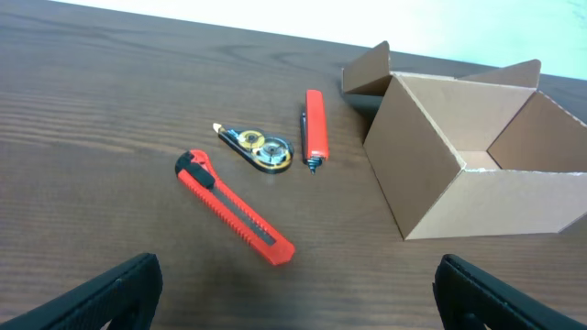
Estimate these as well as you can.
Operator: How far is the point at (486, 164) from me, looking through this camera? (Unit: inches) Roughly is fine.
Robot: 15 in
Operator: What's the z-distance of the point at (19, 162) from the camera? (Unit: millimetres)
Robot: 265 mm
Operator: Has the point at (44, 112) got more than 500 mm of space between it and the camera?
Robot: nope
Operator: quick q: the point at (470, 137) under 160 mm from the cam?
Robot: nope
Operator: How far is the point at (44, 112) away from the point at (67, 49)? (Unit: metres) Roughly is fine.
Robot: 0.14 m
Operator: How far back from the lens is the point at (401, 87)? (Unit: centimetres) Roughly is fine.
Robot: 29 cm
